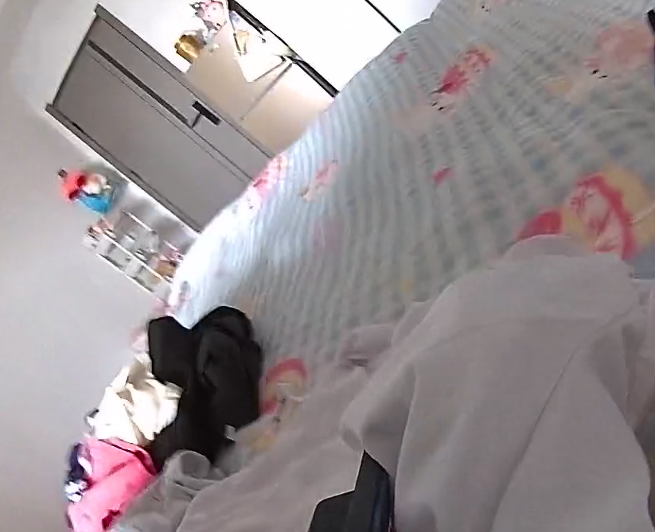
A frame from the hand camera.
> Quick one: depth of the spot at (298, 351), in metres?
0.57
> How much extra depth does the spot at (106, 27) have over the spot at (396, 103), in metres?
1.49
> Find the distance between the spot at (4, 422) and the camera. [metres]
1.88
> Say the depth of the spot at (259, 137). [metres]
2.49
> camera to the spot at (173, 512) distance pls
[metres]
0.44
> Depth reading at the spot at (189, 167), in metres?
3.01
